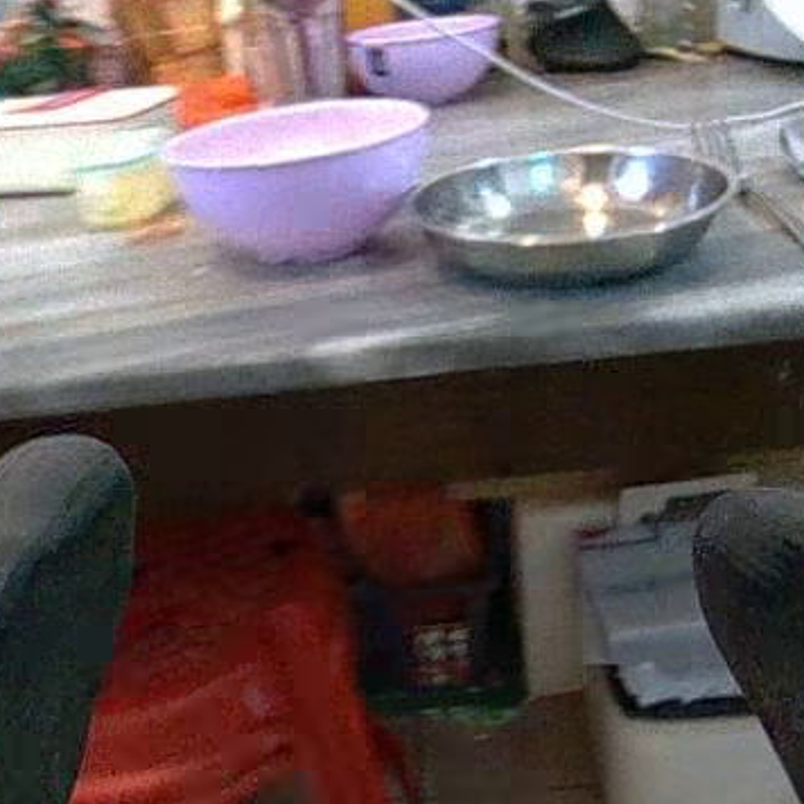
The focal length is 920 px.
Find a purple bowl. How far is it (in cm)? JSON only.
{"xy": [296, 177], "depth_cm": 43.6}
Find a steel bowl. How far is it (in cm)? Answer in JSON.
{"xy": [577, 213], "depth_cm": 48.8}
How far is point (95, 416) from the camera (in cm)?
41.0
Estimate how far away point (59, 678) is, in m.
0.080
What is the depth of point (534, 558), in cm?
99.5
